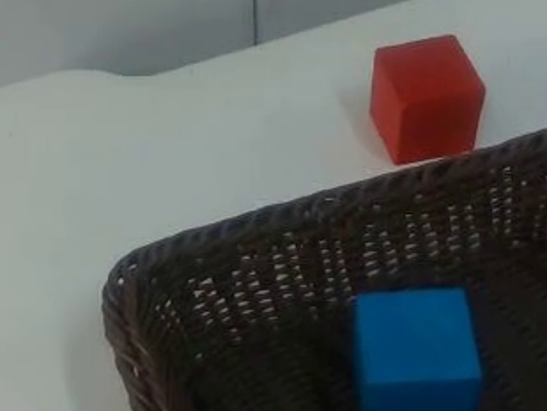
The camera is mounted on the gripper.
the red cube at pixel x=427, y=98 range from camera: 61.4 cm
closest to lens, the blue cube at pixel x=416, y=362 or pixel x=330, y=32: the blue cube at pixel x=416, y=362
pixel x=277, y=341 distance to camera: 54.3 cm
camera depth of pixel x=232, y=162: 64.9 cm
pixel x=250, y=107 distance from lens: 68.3 cm
pixel x=446, y=128 z-depth: 63.3 cm
pixel x=92, y=85 depth estimate: 69.9 cm
d(the blue cube at pixel x=416, y=362, the red cube at pixel x=427, y=98): 19.5 cm
